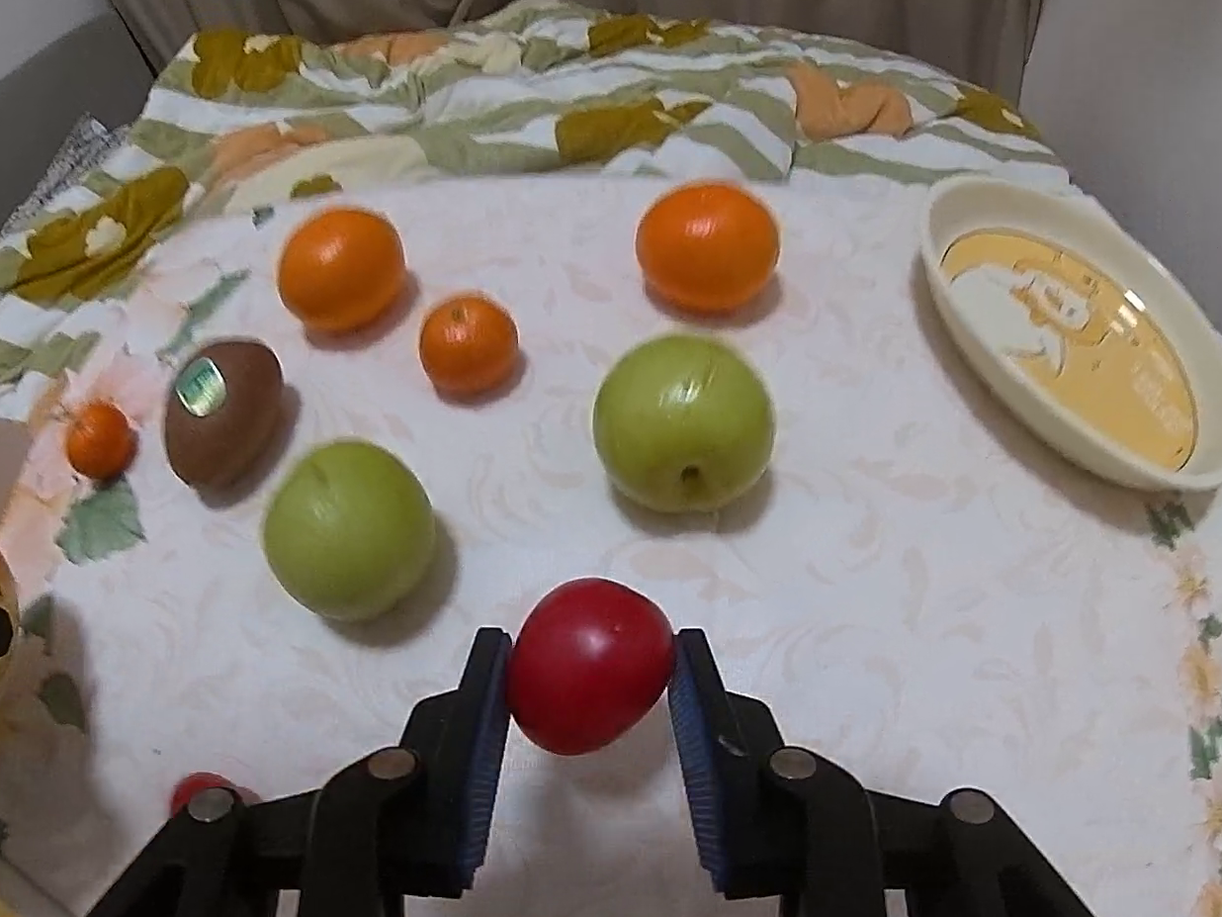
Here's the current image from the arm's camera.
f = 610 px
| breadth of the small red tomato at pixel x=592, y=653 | 3 centimeters |
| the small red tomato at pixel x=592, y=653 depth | 10 centimeters |
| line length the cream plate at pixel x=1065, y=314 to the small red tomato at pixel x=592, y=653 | 29 centimeters |
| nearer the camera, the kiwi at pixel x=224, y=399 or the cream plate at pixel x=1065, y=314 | the kiwi |
